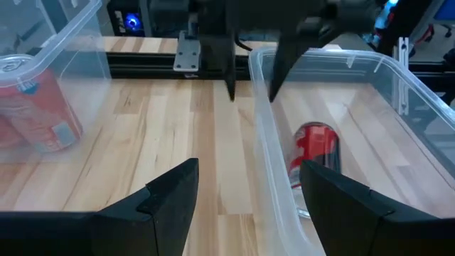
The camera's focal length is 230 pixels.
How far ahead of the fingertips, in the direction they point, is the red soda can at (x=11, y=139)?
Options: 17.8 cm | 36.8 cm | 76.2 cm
17.8 cm

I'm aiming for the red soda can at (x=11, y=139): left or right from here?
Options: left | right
left

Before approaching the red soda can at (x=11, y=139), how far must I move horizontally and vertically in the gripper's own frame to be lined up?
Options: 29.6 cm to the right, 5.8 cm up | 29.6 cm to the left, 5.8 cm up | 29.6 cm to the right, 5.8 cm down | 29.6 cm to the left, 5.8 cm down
29.6 cm to the left, 5.8 cm down

